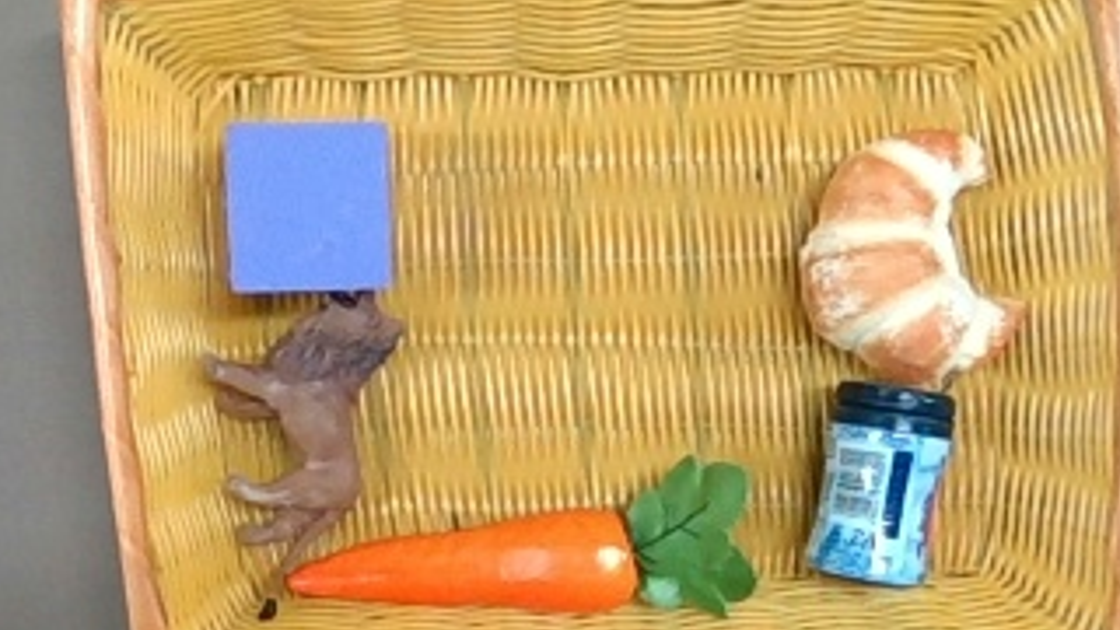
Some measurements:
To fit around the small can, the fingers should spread 4.2 centimetres.
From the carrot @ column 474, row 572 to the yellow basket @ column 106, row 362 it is 16.7 centimetres.
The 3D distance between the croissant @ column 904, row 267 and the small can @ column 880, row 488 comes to 8.6 centimetres.
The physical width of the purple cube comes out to 6.0 centimetres.
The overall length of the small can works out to 7.7 centimetres.
